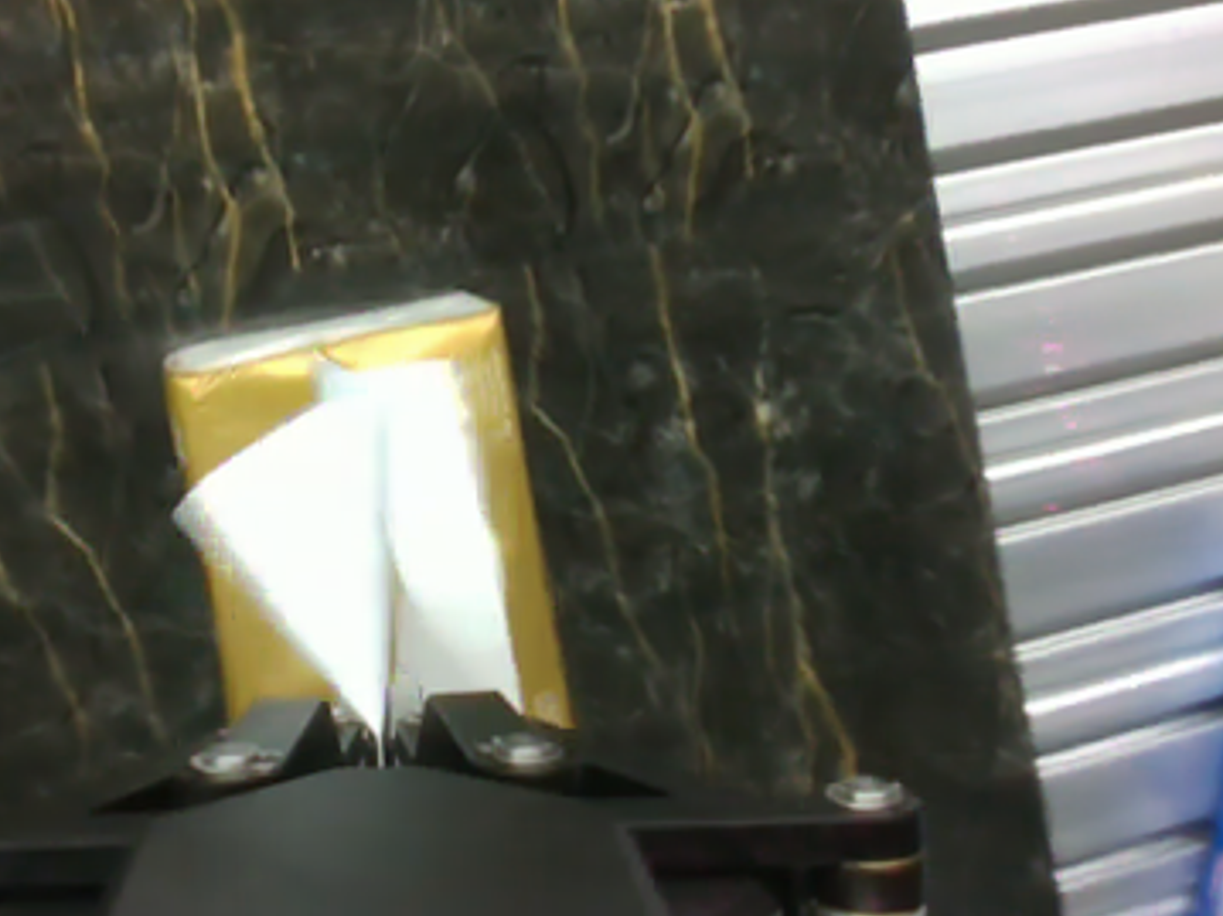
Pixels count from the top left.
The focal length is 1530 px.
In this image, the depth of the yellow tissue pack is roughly 40.0 centimeters.
